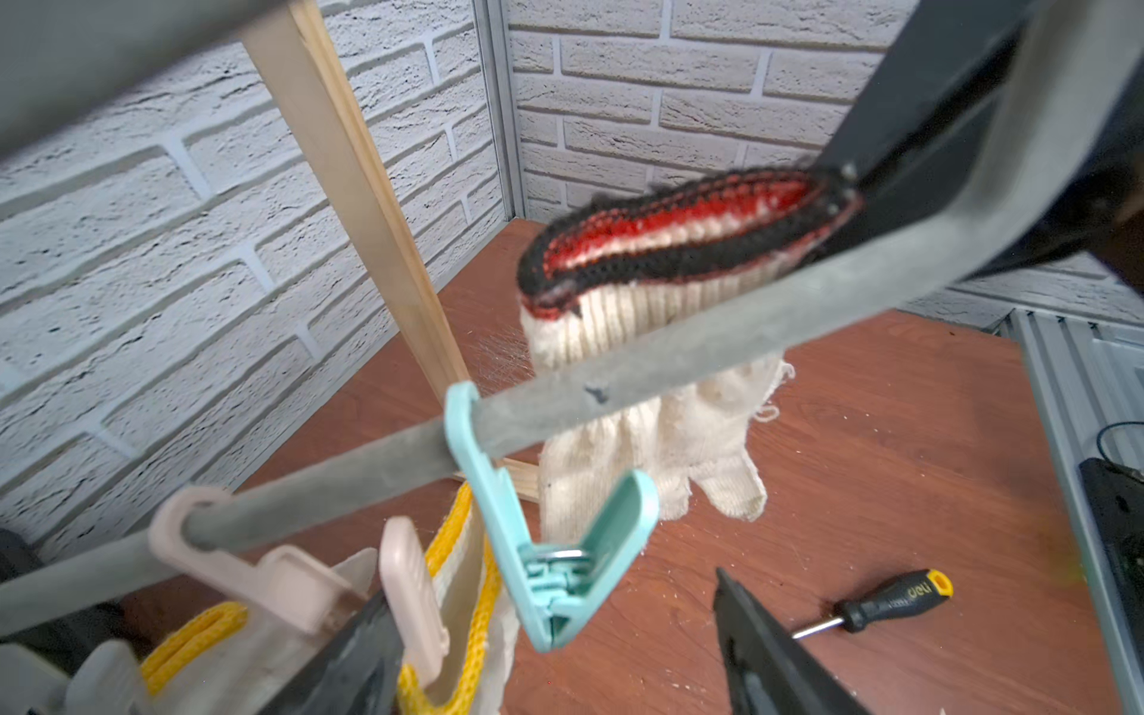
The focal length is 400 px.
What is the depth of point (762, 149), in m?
0.523
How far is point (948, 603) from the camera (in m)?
0.311
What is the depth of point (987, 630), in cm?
30.0
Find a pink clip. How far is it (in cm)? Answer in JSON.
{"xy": [407, 582], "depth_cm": 8.2}
